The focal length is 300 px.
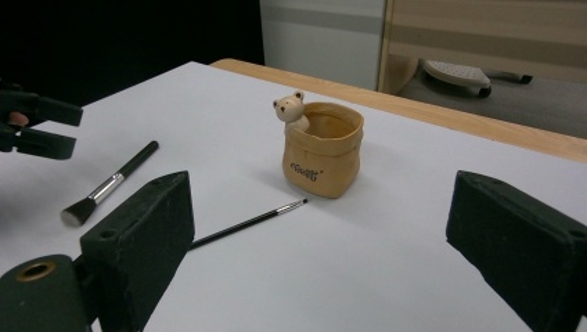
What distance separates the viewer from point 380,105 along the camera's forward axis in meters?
0.503

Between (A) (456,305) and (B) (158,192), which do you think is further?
(A) (456,305)

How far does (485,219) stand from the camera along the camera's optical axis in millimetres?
81

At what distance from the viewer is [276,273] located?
0.254 meters

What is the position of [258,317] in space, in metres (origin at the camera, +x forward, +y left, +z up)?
(0.226, 0.026, -0.114)

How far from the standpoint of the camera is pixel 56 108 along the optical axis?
1.105ft

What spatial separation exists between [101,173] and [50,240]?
10.3 cm

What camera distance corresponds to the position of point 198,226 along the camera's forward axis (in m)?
0.300

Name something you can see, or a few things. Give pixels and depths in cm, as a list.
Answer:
- pot (321, 148): 27.6 cm
- thin brush (247, 223): 29.4 cm

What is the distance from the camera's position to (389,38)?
1.420 metres

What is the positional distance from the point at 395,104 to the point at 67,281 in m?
0.513

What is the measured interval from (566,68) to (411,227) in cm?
132.7

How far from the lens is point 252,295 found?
0.240m

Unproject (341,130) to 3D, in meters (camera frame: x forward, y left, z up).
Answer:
(0.328, -0.053, 0.038)

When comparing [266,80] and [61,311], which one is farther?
[266,80]

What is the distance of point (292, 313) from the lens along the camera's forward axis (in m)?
0.227

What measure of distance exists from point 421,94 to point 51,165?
180.8 cm

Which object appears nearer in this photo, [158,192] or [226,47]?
[158,192]
